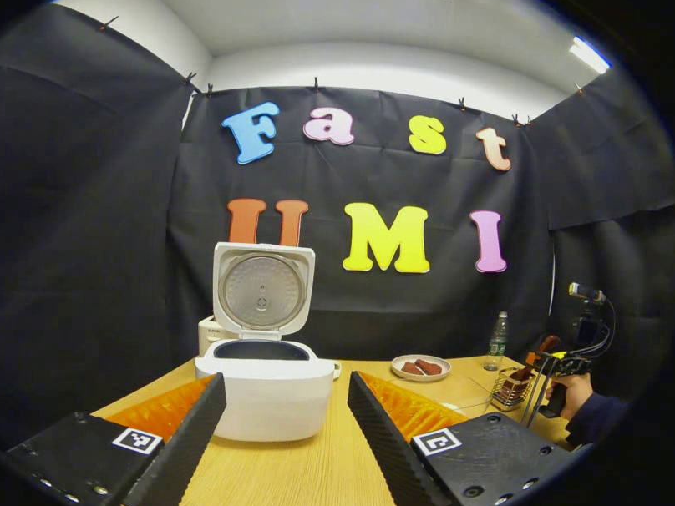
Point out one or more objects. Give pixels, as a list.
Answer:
- dark sleeve [602,417]

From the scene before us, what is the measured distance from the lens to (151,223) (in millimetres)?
791

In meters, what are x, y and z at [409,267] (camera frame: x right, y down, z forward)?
(0.271, 0.060, 0.970)

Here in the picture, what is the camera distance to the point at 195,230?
899mm

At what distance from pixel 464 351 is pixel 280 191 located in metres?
1.039

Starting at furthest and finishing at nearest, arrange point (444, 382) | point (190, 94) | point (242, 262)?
point (190, 94), point (444, 382), point (242, 262)

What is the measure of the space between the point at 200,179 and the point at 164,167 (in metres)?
0.164

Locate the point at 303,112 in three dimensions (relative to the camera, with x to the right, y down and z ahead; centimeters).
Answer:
(-12.2, -69.5, 100.5)

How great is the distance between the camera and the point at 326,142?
99.8 centimetres

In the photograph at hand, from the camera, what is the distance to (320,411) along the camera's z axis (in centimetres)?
34.7

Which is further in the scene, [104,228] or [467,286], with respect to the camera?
[467,286]

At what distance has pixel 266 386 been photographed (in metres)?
0.313

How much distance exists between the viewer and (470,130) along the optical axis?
0.991 meters

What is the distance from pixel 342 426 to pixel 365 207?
816 millimetres

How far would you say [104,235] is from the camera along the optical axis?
59.2cm

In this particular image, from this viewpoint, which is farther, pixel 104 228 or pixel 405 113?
pixel 405 113

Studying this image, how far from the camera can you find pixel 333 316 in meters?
0.931

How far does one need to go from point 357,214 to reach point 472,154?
61.5 cm
